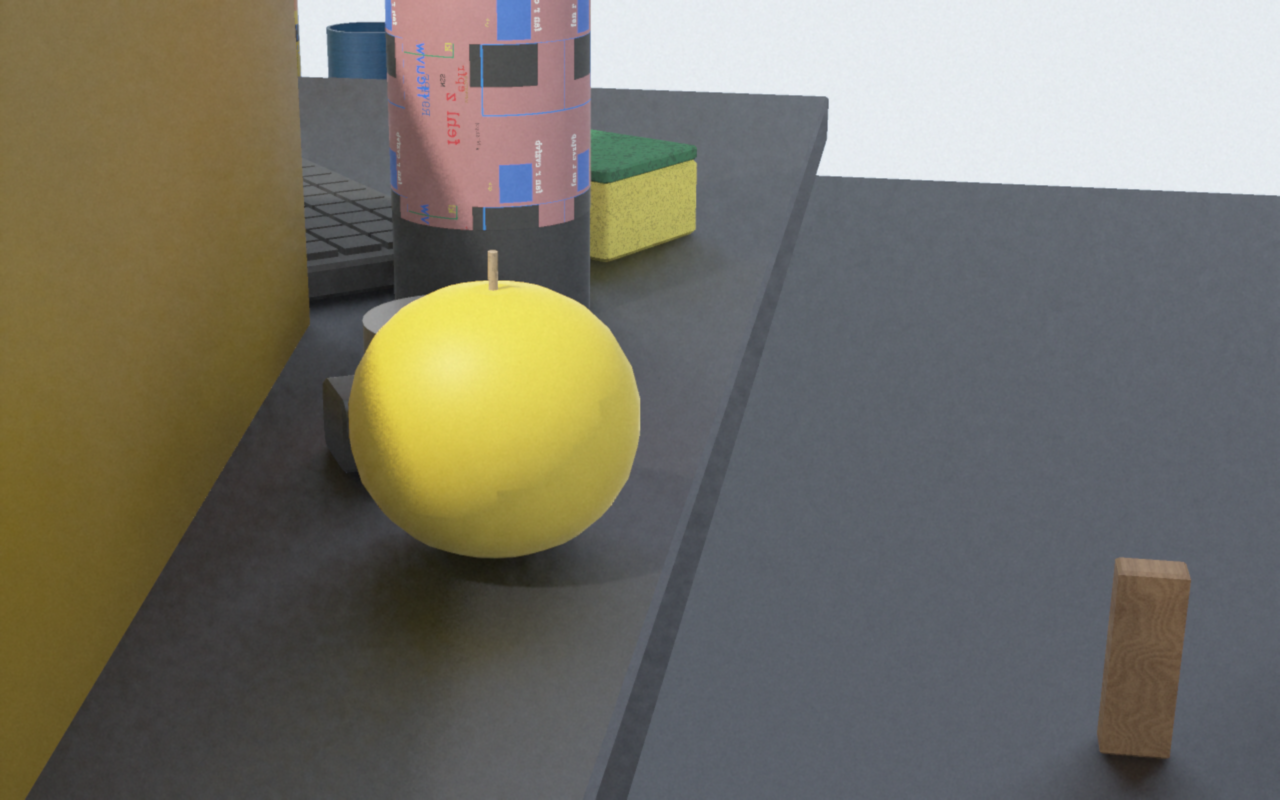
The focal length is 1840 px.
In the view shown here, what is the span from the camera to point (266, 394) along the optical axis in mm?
616

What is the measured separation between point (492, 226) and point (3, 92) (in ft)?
1.046

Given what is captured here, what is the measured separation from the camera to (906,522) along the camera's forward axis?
8.943 ft

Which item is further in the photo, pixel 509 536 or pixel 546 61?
pixel 546 61

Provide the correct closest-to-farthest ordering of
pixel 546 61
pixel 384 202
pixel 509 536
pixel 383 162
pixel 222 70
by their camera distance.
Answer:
pixel 509 536 < pixel 222 70 < pixel 546 61 < pixel 384 202 < pixel 383 162

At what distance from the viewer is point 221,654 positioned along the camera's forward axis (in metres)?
0.440

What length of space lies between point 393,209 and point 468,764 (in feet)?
1.123

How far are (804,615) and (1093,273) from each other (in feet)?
6.250

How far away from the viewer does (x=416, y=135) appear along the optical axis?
2.194ft

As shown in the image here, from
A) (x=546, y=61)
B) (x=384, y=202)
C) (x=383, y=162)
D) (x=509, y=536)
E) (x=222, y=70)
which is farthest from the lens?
(x=383, y=162)

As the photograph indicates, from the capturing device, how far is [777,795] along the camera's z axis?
6.574 feet

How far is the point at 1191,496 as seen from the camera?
2.835m

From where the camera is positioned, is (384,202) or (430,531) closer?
(430,531)

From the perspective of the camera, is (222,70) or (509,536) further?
(222,70)

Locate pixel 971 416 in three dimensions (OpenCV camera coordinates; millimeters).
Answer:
(571, 28, 3170)

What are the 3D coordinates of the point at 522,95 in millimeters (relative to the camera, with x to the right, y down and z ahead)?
(-42, -109, 658)

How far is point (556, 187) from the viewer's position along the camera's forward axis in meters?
0.677

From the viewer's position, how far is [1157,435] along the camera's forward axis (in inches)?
121.69

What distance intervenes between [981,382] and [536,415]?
2.960 metres

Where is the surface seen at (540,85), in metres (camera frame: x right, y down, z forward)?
(-0.036, -0.113, 0.660)

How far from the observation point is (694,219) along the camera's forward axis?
2.723 ft

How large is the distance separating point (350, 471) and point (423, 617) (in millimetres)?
101

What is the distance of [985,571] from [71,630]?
7.376 feet
